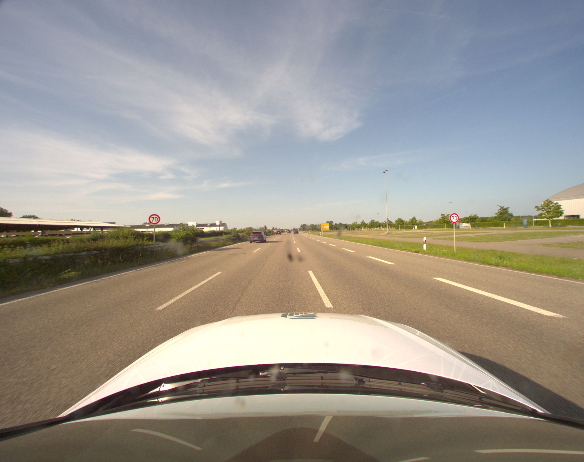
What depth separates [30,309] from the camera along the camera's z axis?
14.6 feet

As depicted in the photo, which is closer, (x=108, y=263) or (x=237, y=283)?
(x=237, y=283)

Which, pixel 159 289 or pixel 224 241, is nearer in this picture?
pixel 159 289

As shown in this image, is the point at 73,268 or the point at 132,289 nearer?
the point at 132,289

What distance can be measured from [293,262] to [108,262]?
7939 mm

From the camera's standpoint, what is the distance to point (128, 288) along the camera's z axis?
6103 mm

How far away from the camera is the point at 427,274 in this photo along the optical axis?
24.4 ft

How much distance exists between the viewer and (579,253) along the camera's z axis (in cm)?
1645

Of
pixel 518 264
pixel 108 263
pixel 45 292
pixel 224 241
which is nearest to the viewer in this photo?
pixel 45 292

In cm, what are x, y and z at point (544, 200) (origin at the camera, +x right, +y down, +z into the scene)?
(6119, -712, 5375)

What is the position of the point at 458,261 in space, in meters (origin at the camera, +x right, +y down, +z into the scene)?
(7.89, 1.50, 10.61)

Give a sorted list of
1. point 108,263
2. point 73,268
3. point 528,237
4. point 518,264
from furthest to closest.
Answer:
1. point 528,237
2. point 108,263
3. point 518,264
4. point 73,268

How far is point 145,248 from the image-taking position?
38.3 feet

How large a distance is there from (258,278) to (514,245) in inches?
1145

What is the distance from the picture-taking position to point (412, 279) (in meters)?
6.74

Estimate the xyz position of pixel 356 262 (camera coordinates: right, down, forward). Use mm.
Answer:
(2812, 1527, 10258)

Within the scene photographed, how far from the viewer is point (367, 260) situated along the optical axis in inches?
437

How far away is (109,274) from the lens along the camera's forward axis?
318 inches

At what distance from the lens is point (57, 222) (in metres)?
63.0

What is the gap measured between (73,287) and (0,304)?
1315 millimetres

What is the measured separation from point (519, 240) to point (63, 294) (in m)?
40.1

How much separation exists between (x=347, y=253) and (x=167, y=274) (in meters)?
10.7

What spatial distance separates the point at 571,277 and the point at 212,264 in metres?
12.9
